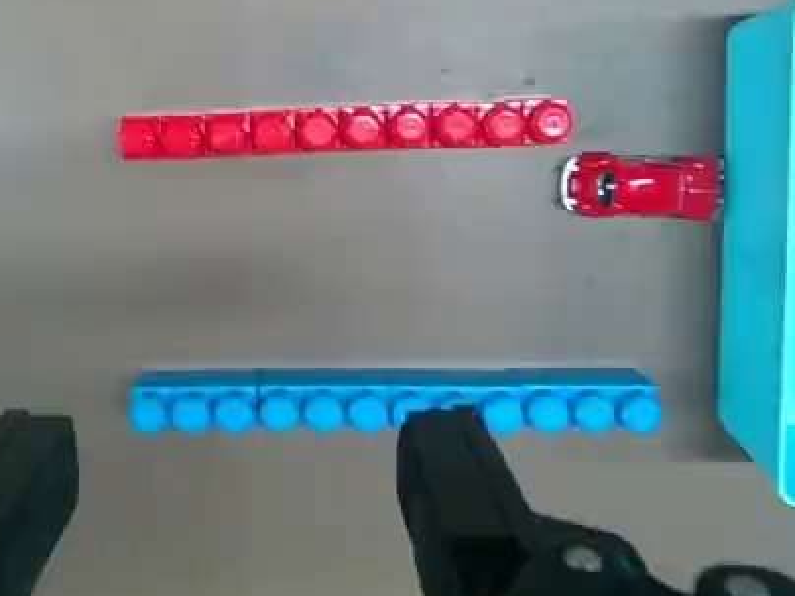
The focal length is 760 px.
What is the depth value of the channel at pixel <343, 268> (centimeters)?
57.7 cm
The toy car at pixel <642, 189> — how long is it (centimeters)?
10.8 cm
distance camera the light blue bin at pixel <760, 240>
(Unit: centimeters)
49.6 cm
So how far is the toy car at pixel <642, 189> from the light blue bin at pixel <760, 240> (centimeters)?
7.9 cm
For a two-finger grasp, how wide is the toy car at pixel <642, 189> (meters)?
0.042 m
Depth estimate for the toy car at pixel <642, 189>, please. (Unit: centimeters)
53.2 cm
